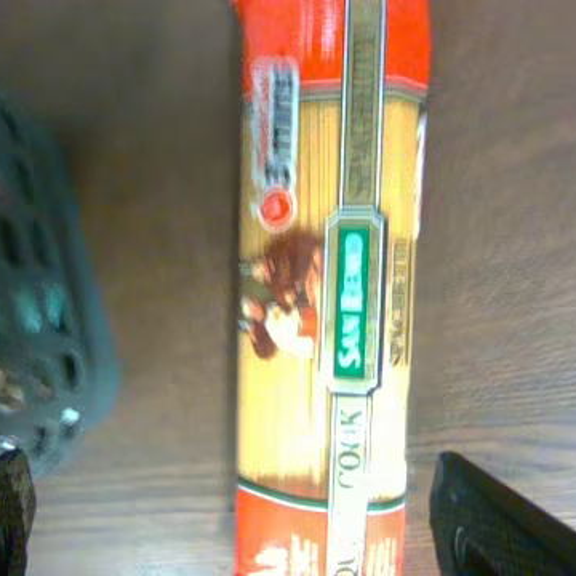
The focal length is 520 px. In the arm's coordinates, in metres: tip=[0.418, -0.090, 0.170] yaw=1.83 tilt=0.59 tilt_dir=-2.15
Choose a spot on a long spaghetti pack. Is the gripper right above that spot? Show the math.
Long spaghetti pack: at (336, 71)
Spot straight below the gripper: (366, 367)
Offset right in the picture ≈ -0.012 m
Offset up in the picture ≈ 0.124 m
Picture right, in the arm's axes = (cos(yaw), sin(yaw)) = (cos(1.83), sin(1.83)) = (-0.256, 0.967)
Picture up, in the arm's axes = (-sin(yaw), cos(yaw)) = (-0.967, -0.256)
Move = offset right × picture right + offset up × picture up = -0.012 × (-0.256, 0.967) + 0.124 × (-0.967, -0.256) = (-0.117, -0.043) m
Goal = tip + move = (0.418, -0.090) + (-0.117, -0.043) = (0.301, -0.133) m
Distance to move = √((-0.117)² + (-0.043)²) = 0.125 m
Lined up (within 0.02 m)? 0.125 ≥ 0.02, so no
